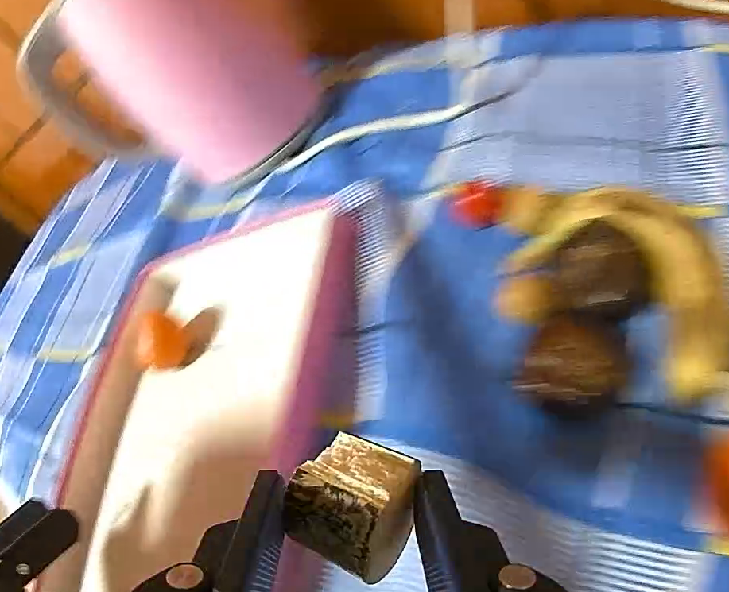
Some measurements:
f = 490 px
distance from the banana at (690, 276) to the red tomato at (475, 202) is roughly 11.6 cm
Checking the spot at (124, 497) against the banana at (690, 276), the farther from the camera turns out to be the spot at (124, 497).
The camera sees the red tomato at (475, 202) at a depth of 24.6 cm.
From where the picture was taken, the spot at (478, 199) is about 24.5 cm away.
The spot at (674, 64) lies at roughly 25.6 cm from the camera.
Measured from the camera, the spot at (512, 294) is 20.5 cm away.
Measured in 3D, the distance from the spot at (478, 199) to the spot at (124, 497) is 27.9 cm.
